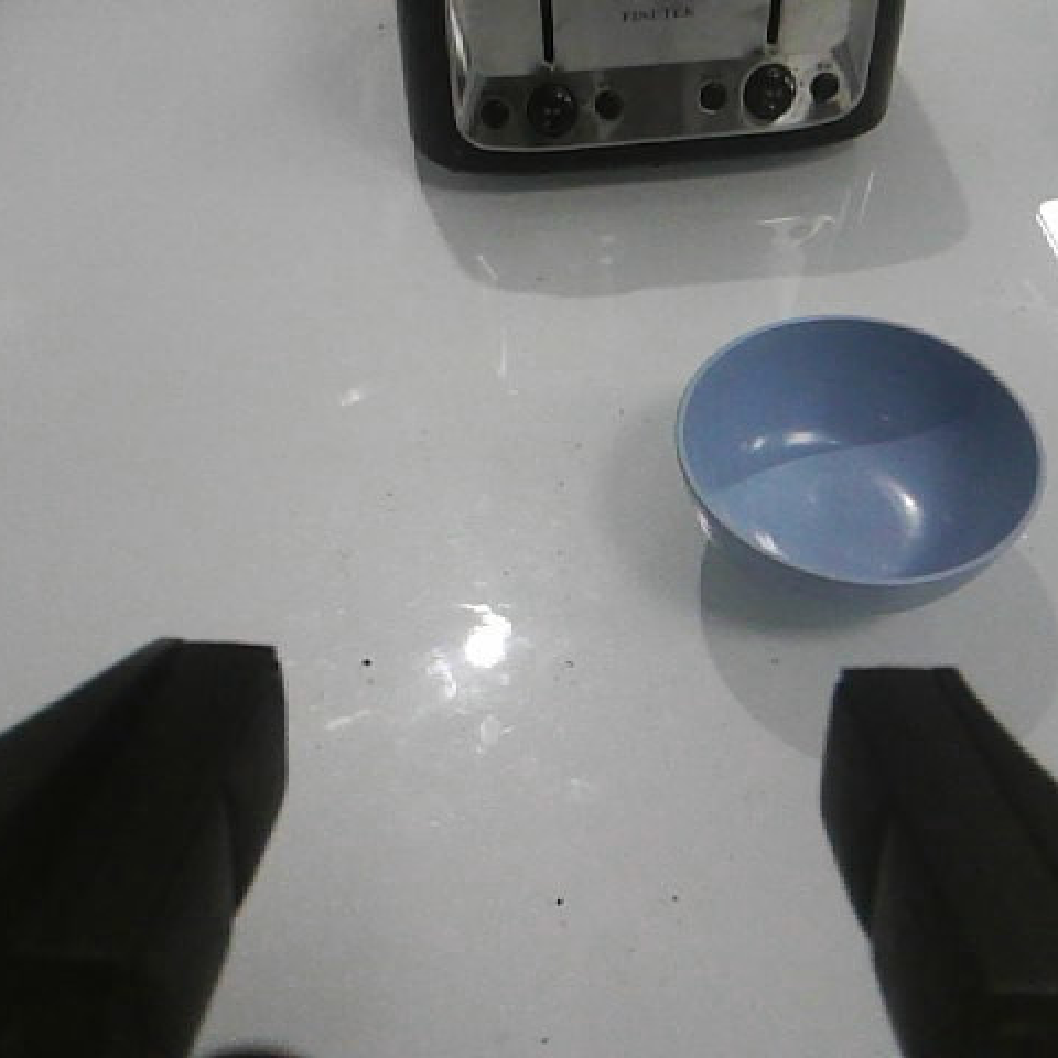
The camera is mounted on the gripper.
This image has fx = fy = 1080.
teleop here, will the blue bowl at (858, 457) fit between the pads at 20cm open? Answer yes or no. yes
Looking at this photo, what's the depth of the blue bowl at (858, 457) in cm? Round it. about 46cm
